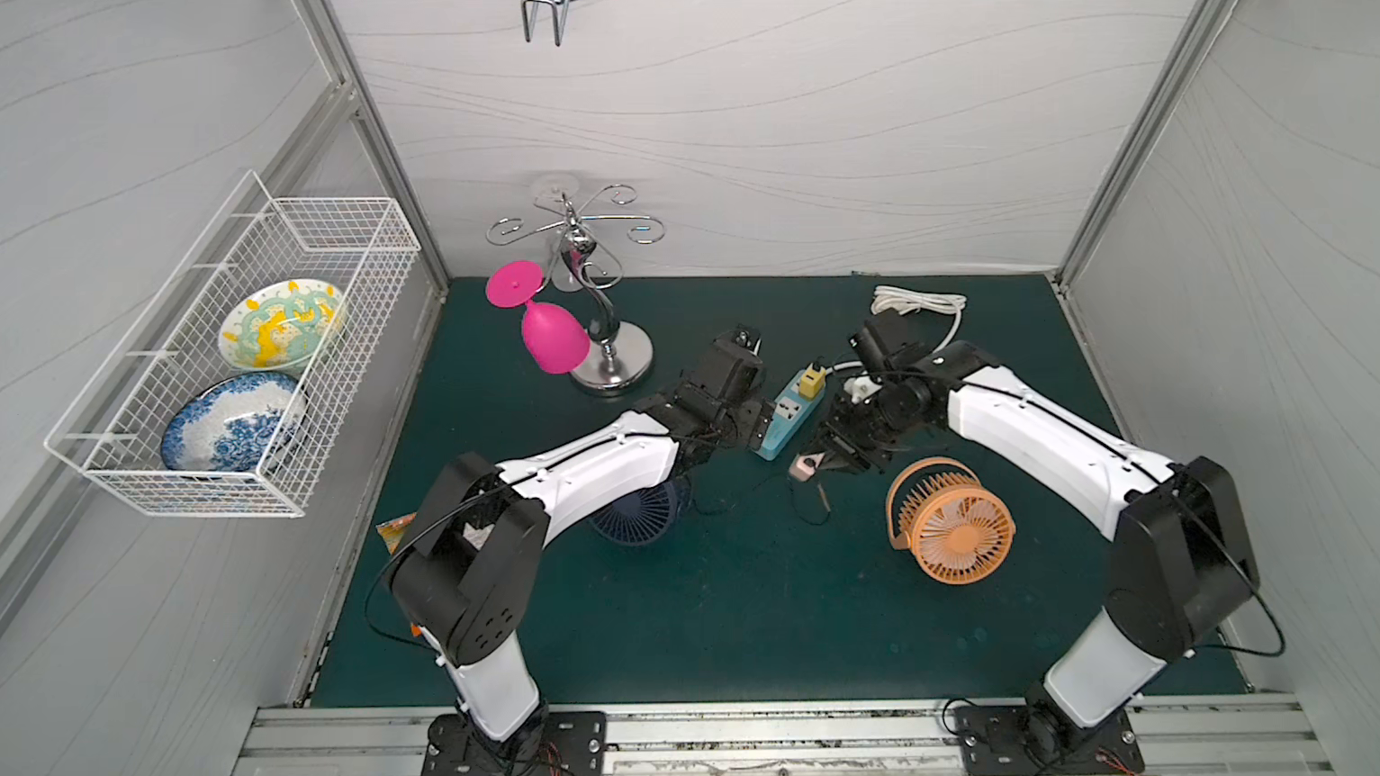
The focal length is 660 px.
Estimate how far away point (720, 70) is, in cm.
95.6
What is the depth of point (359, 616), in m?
0.845
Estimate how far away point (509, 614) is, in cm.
48.9
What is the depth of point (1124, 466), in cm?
49.9
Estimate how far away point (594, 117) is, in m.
1.024
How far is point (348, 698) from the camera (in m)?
0.799
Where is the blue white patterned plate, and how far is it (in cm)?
(226, 425), 63.7 cm
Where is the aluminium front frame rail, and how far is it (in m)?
(293, 754), 0.760 m
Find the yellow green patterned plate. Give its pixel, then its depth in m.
(277, 327), 0.715 m
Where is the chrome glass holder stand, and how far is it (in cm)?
(619, 355), 111.9 cm
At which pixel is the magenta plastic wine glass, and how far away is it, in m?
(554, 339), 0.927 m
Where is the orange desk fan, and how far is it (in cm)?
(957, 528), 82.3 cm
